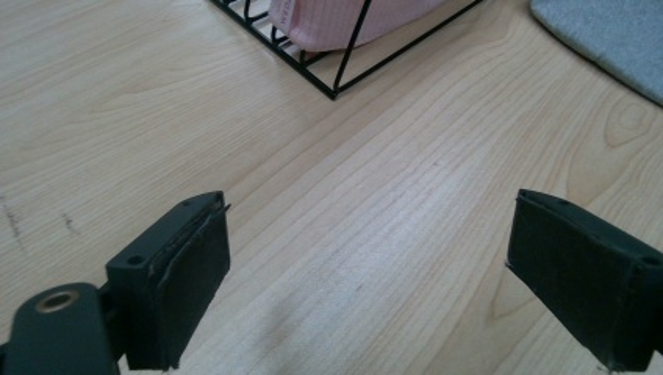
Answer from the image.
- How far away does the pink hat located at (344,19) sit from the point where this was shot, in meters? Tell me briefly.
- The camera is separated from the pink hat located at (344,19) by 0.197 m.
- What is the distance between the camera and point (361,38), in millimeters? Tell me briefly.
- The camera sees point (361,38) at a depth of 223 mm.
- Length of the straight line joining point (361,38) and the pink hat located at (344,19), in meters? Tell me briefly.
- From point (361,38) to the pink hat located at (344,19) it is 0.029 m.
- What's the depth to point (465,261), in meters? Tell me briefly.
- From where the picture was taken, point (465,261) is about 0.158 m away.
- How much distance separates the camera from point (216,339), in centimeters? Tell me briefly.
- The range from the camera to point (216,339) is 14.2 cm.
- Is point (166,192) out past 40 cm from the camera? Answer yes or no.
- No
